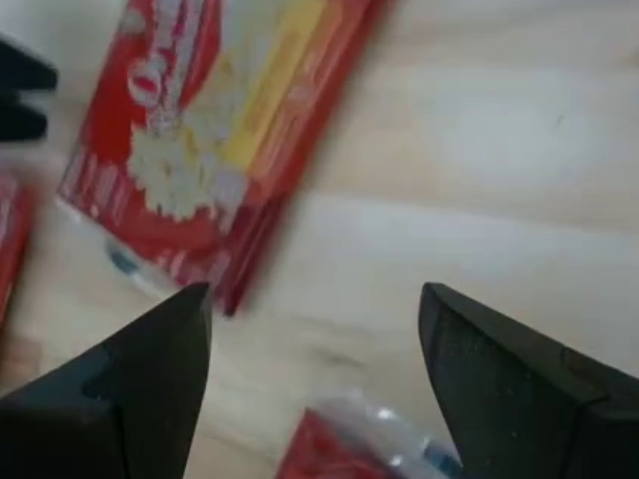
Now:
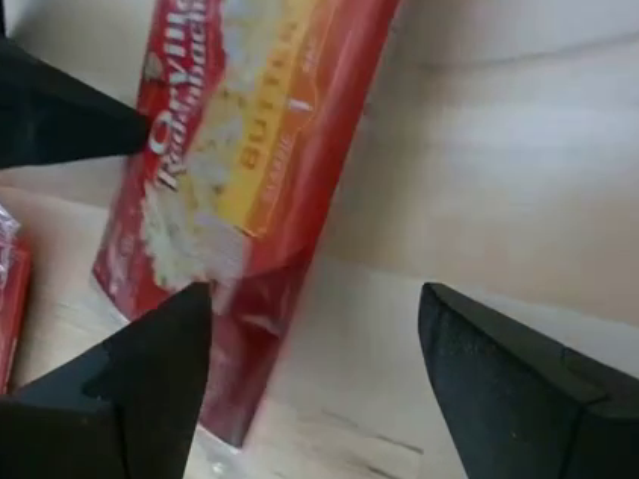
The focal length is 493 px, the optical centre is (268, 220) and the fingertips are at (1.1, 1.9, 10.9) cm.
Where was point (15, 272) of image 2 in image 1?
[14, 222]
